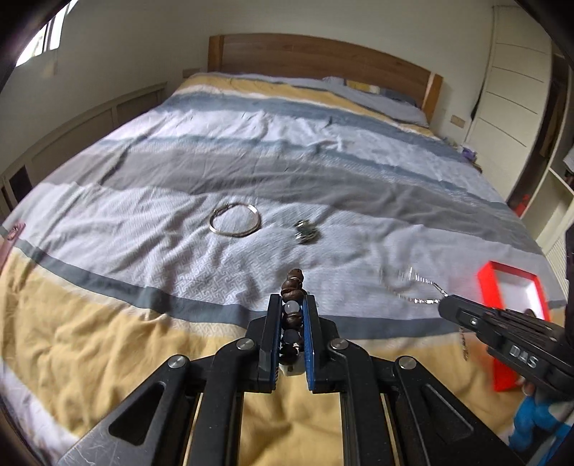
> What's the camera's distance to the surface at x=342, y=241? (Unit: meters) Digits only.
0.289
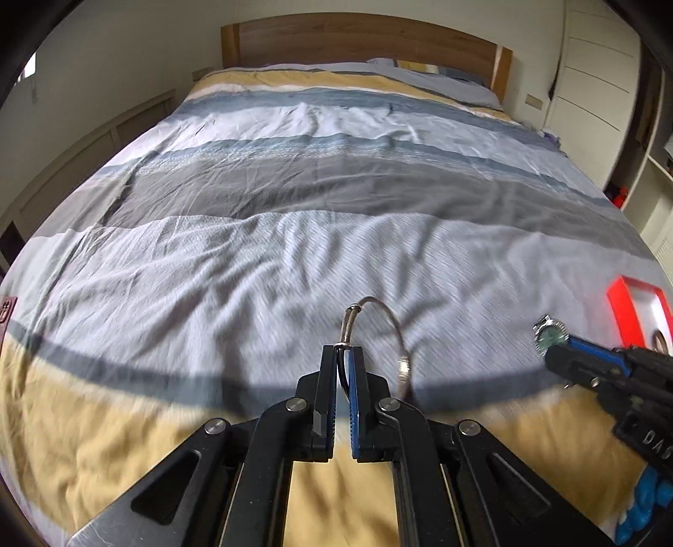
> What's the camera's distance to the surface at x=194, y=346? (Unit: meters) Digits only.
0.161
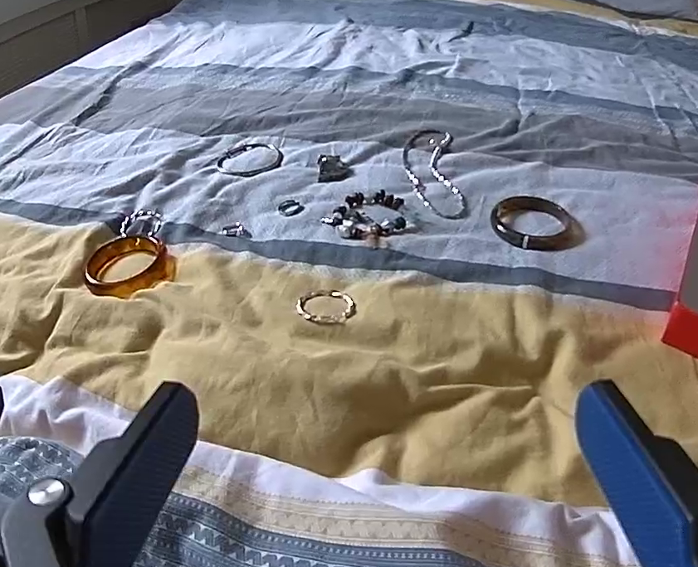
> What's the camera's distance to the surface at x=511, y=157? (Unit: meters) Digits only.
0.517
